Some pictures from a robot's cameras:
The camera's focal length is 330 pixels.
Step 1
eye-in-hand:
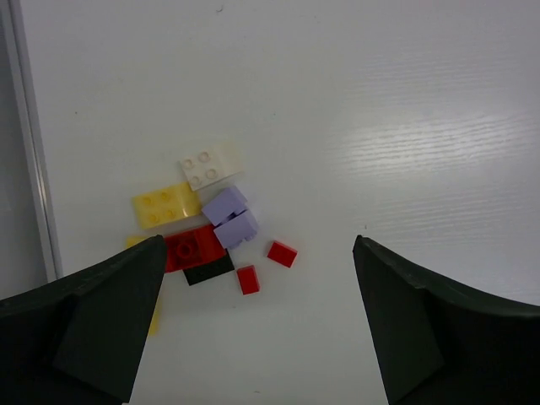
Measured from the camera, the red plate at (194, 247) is 29.5 cm away.
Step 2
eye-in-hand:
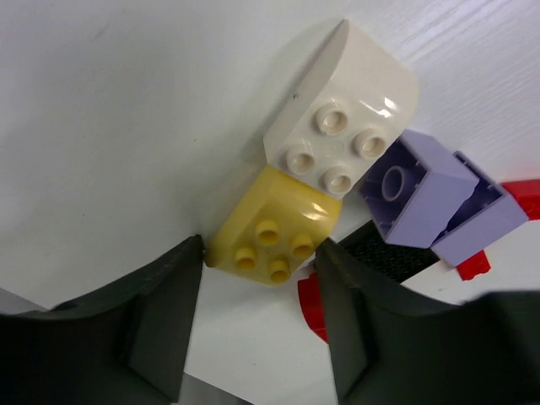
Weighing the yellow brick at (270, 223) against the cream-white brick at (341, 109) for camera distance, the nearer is the cream-white brick.
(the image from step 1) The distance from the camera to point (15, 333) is 6.3 cm.
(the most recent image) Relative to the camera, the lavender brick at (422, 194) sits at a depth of 10.5 cm.
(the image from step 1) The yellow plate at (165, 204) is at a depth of 29.7 cm.
